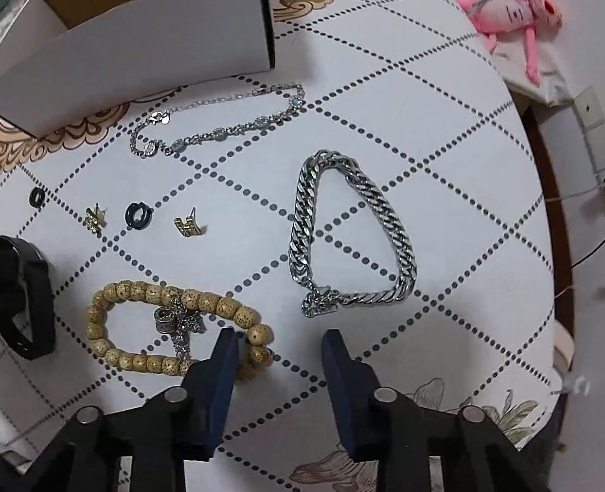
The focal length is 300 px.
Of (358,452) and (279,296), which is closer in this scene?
(358,452)

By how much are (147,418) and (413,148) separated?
0.519 ft

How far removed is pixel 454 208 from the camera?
0.136 meters

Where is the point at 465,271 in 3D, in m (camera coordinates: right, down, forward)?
(0.080, 0.011, 0.132)

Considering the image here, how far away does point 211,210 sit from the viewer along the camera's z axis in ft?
0.442

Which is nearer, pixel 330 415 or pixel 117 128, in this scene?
pixel 330 415

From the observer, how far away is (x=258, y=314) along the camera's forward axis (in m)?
0.128

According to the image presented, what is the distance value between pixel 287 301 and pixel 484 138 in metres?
0.143

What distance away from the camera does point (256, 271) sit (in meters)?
0.131

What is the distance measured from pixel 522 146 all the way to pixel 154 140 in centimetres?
21.7

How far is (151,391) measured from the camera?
0.397 ft

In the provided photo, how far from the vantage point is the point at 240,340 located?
12.5 cm

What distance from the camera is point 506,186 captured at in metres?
0.138

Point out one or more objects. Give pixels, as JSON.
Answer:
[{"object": "pink toy", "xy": [515, 13]}, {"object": "wooden bead bracelet", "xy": [175, 315]}, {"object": "thick silver chain", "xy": [345, 232]}, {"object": "thin silver chain", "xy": [219, 125]}]

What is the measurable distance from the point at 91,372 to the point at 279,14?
246 mm

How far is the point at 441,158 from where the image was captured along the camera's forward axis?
0.460 ft

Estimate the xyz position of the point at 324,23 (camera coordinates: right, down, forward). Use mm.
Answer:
(17, -144, 155)
